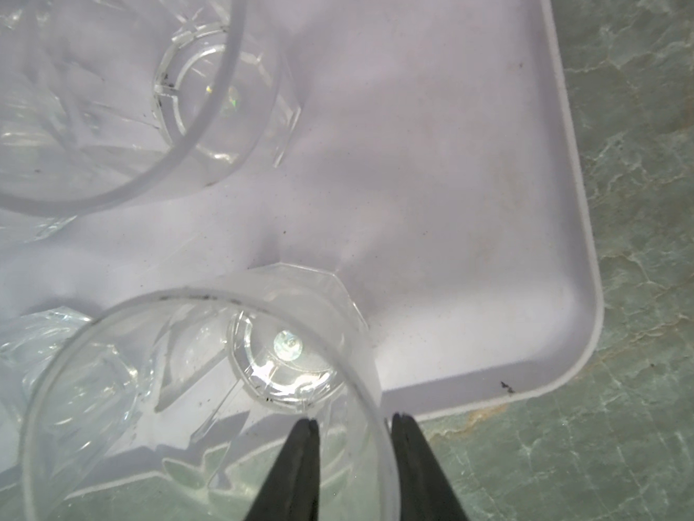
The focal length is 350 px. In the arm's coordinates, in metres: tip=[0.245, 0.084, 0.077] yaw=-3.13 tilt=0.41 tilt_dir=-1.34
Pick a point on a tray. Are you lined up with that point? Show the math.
Tray: pixel (422, 194)
Spot straight below the gripper: (363, 339)
Error right in the picture ≈ 0.026 m
Error up in the picture ≈ 0.062 m
Picture right, in the arm's axes = (cos(yaw), sin(yaw)) = (cos(-3.13), sin(-3.13)) = (-1.000, -0.012)
Picture up, in the arm's axes = (-sin(yaw), cos(yaw)) = (0.012, -1.000)
Move = error right × picture right + error up × picture up = 0.026 × (-1.000, -0.012) + 0.062 × (0.012, -1.000) = (-0.025, -0.062) m
Goal = tip + move = (0.245, 0.084) + (-0.025, -0.062) = (0.220, 0.022) m
Length of the move = √((-0.025)² + (-0.062)²) = 0.067 m
Lined up (within 0.02 m)? 0.067 ≥ 0.02, so no
